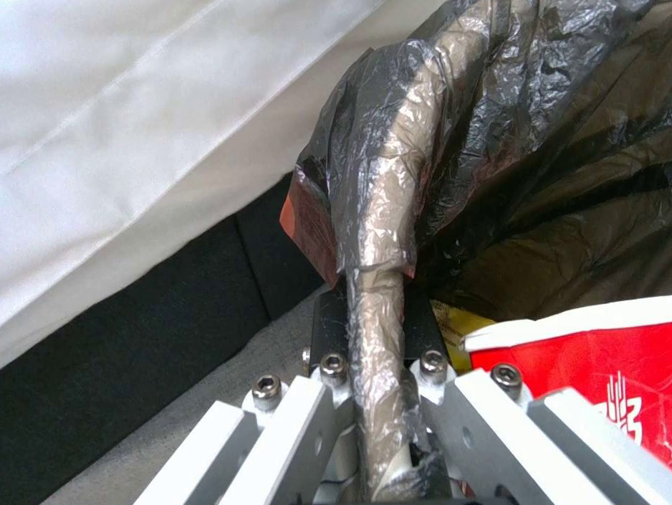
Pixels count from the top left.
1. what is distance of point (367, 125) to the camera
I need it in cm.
Maybe 10.7 cm.
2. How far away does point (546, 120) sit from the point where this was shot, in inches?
The camera is 4.6 in from point (546, 120).
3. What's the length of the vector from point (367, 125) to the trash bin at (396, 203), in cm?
Roughly 2.2 cm in a straight line.
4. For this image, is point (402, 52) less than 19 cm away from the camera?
Yes.
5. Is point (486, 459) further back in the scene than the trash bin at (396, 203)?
No.
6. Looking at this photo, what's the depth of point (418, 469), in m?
Point (418, 469) sits about 0.081 m away.
